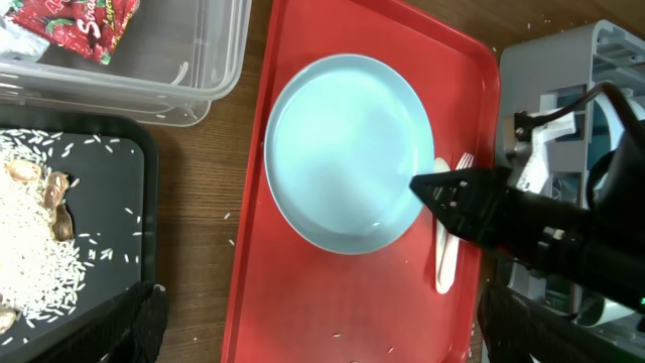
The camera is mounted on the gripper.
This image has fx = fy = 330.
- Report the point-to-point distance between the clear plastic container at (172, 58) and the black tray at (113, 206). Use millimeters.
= 118
